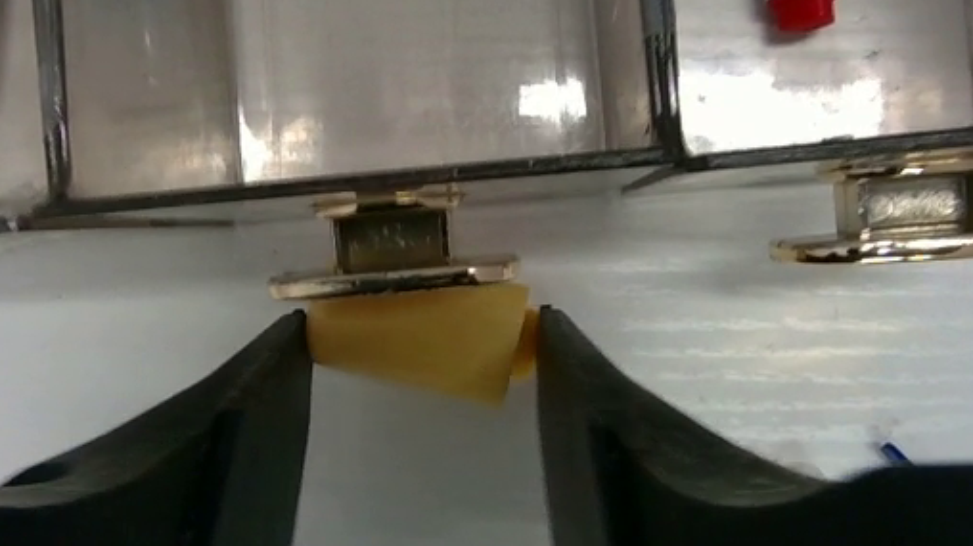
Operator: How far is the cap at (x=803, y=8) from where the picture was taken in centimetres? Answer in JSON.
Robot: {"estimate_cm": 14.0}
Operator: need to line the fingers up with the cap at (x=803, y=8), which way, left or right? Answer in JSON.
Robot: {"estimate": "right"}
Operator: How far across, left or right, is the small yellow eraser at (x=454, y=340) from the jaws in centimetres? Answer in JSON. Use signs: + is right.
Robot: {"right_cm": 0.6}
